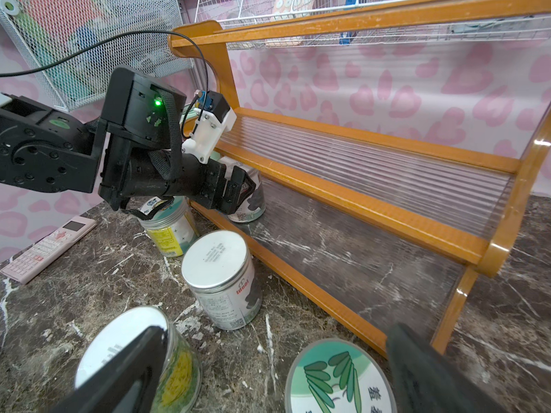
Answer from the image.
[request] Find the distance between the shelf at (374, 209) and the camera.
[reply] 221mm
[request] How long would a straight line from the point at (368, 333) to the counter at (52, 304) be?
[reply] 519mm
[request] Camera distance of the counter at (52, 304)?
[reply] 401mm
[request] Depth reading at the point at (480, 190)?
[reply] 225mm
